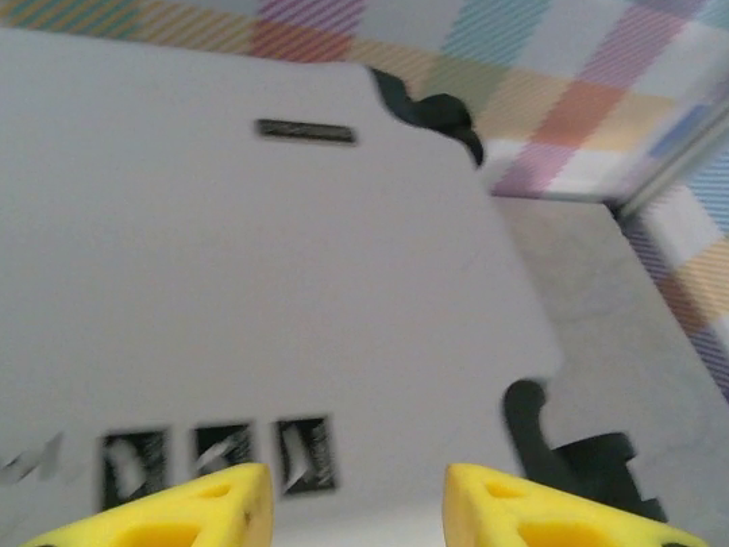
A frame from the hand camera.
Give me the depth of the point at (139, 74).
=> approximately 26.0 cm
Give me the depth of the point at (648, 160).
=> approximately 75.0 cm
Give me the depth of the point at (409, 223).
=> approximately 26.5 cm
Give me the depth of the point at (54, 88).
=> approximately 23.8 cm
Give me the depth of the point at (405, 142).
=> approximately 30.2 cm
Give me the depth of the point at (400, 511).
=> approximately 18.4 cm
